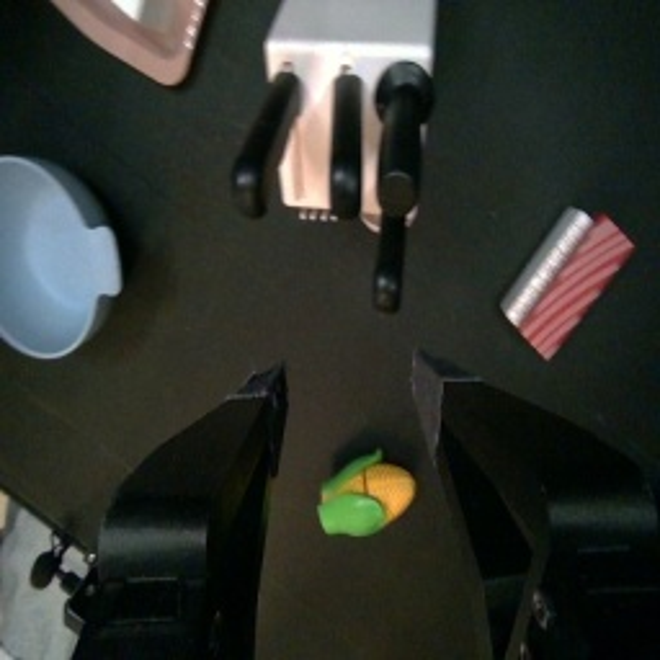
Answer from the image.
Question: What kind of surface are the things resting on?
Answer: They are resting on a dark, plain, flat surface that looks like a tabletop.

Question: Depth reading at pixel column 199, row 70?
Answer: About 0.308 meters.

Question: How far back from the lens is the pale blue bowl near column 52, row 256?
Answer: About 0.352 meters.

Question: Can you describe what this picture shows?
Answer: Two black gripper jaws reach over a dark surface holding a small toy corn cob, a light blue bowl, a silver block with black-handled utensils, a red striped and silver object, and part of a pink item at the top edge.

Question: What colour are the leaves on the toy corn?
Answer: Bright green

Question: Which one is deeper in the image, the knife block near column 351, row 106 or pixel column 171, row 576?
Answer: The knife block near column 351, row 106.

